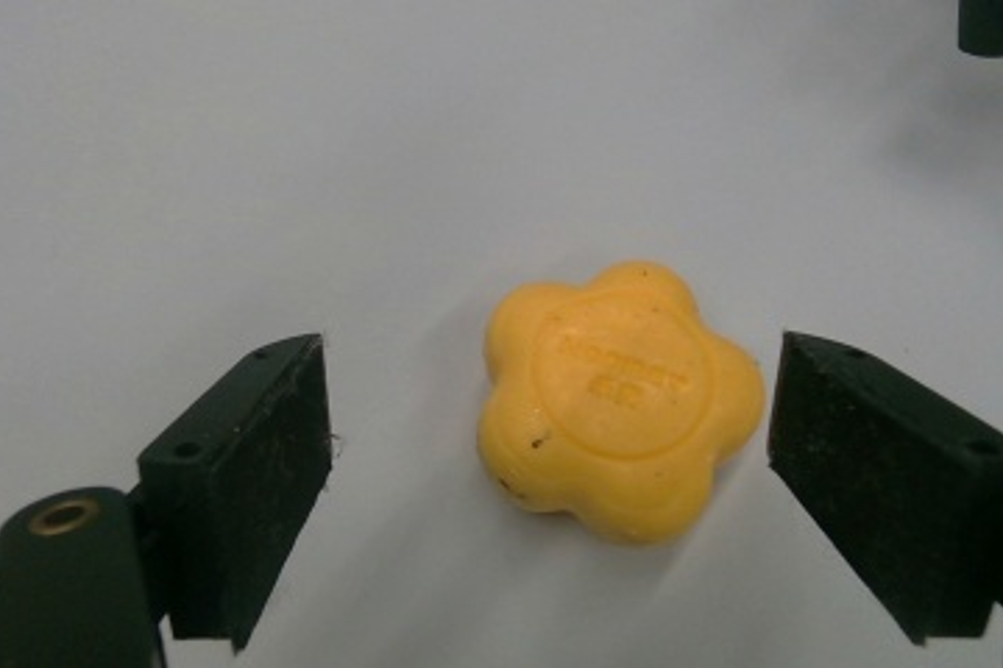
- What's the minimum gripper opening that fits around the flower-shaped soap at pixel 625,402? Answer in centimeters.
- Close to 5.8 centimeters.
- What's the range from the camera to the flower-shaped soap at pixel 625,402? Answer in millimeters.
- 126 millimeters.
